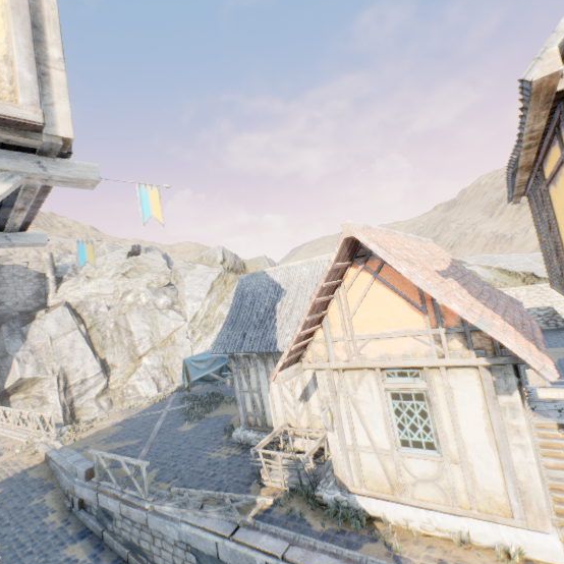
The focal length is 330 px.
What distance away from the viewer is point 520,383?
6228 mm

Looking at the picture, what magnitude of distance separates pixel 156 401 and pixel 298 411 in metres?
13.2

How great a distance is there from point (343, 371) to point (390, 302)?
2071mm

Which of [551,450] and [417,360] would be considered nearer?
[417,360]

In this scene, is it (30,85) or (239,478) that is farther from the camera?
(239,478)

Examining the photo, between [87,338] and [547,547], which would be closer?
[547,547]

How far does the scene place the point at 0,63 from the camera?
2.48 meters

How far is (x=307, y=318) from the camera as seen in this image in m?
7.01

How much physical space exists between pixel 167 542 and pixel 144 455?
4.76 meters

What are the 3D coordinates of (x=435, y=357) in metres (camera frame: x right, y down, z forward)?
(2.97, 1.46, 6.53)

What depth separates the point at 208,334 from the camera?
3328 cm

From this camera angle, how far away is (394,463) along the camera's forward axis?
7337 millimetres

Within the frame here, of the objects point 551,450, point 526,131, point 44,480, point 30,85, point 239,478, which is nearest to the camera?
point 30,85

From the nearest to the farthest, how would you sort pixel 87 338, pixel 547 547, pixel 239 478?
pixel 547 547
pixel 239 478
pixel 87 338

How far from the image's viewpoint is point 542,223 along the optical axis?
8.74 metres

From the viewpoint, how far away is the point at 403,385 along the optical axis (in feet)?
23.3

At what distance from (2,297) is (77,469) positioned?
29.9 meters

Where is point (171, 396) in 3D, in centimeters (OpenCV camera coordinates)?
(-727, 744, 2154)

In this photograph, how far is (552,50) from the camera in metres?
3.27

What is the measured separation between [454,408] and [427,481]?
170 cm

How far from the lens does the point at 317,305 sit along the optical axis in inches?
281

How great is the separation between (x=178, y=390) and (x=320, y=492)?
1657cm

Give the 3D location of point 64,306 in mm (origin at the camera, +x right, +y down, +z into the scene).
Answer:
(-23439, 2610, 34497)
